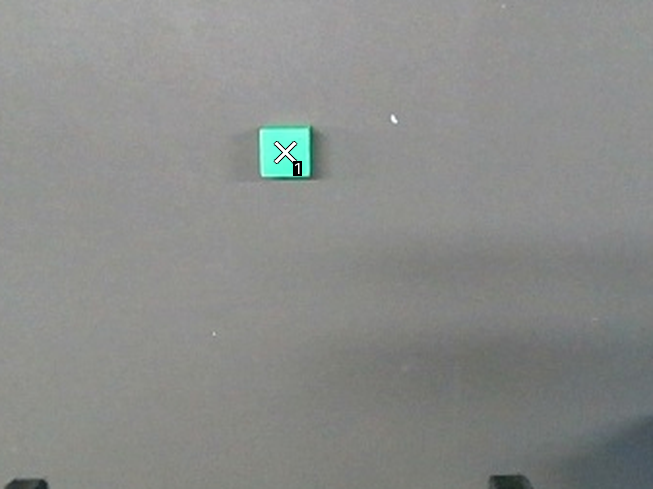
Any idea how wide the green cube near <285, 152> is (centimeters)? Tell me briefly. It measures about 4.0 centimetres.
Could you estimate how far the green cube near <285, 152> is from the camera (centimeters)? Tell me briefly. Around 55.1 centimetres.
